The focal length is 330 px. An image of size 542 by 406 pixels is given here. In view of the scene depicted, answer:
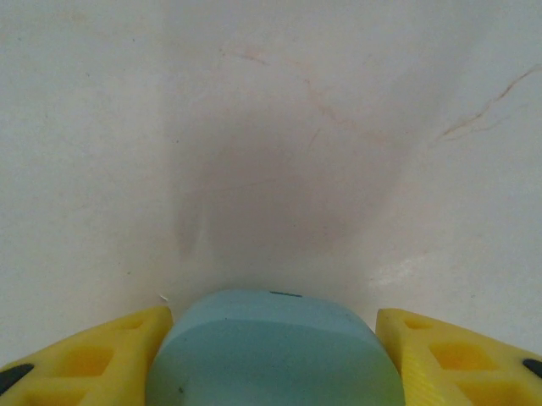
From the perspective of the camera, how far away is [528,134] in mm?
104

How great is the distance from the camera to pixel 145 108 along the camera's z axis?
3.51 inches

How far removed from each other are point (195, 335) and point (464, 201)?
89 mm

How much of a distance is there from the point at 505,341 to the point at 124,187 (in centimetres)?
13.5

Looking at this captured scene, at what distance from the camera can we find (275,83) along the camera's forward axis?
0.092 metres

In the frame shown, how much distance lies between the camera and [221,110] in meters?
0.092

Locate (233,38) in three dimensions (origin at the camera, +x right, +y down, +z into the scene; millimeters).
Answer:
(-10, -44, 89)

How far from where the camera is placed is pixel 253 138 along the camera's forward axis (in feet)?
0.308

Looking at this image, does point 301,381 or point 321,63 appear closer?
point 301,381

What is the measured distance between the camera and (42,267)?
9.2cm

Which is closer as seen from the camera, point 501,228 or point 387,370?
point 387,370

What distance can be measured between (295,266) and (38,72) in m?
0.087

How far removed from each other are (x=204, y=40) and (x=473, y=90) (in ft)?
0.264

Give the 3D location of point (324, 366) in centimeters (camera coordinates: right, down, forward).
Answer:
(1.2, 3.6, 7.3)

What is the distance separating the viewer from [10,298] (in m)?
0.093

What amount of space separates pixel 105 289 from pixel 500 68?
134 mm

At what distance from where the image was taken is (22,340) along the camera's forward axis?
95 mm

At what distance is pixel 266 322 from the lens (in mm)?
74

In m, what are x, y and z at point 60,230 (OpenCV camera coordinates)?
(-0.059, 0.008, 0.092)

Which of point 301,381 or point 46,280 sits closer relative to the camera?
point 301,381

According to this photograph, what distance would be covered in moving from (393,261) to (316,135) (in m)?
0.047
